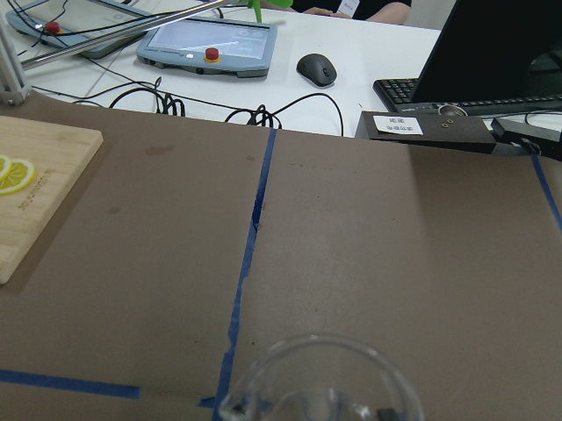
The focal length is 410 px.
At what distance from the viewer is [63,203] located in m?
0.490

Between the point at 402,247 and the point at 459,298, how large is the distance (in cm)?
8.3

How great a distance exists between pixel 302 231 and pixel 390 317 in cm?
14.1

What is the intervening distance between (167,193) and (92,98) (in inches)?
16.81

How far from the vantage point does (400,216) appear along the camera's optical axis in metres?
0.522

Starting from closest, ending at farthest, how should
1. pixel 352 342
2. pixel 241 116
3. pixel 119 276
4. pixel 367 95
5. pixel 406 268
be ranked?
pixel 352 342, pixel 119 276, pixel 406 268, pixel 241 116, pixel 367 95

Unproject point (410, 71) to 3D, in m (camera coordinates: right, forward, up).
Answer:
(0.310, 0.981, 0.333)

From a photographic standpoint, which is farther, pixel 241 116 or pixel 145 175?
pixel 241 116

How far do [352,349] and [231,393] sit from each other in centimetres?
12.1

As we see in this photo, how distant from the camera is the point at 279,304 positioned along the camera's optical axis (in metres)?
0.423

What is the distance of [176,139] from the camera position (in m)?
0.586

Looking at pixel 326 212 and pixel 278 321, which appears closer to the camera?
pixel 278 321

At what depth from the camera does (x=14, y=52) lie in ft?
1.839

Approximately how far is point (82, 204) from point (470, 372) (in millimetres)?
464

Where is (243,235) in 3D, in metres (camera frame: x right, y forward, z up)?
(-0.045, 0.480, -0.031)

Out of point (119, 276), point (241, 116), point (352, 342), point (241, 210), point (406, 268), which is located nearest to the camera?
point (352, 342)

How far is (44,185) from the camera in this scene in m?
0.483

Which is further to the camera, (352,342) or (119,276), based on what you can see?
(119,276)

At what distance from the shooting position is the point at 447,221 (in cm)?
52.3

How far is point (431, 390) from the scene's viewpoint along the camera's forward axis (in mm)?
377

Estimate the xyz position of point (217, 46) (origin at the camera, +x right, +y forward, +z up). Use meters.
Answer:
(-0.147, 0.925, 0.370)

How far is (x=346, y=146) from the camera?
605 millimetres

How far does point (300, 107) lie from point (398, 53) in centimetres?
37.4
